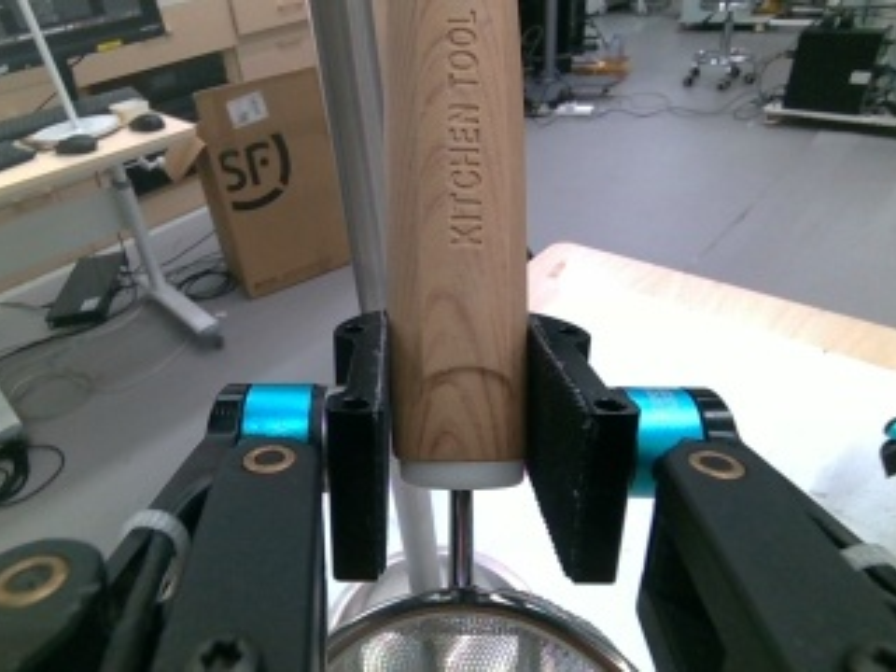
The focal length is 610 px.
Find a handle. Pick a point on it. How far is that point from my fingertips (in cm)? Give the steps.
Where the fingertips would meet: pixel (449, 376), depth ≈ 11.4 cm
Handle: pixel (452, 68), depth ≈ 9.7 cm
Ahead = object depth - fingertip depth = 9.7 - 11.4 = -1.7 cm
Right of the fingertips ≈ -0.1 cm
Down from the fingertips ≈ -5.0 cm
Distance = sqrt(ahead^2 + right^2 + down^2) = sqrt((-1.7)^2 + (-0.1)^2 + (-5.0)^2) = 5.3 cm
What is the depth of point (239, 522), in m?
0.060
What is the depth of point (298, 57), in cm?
272.0
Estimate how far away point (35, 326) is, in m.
2.003
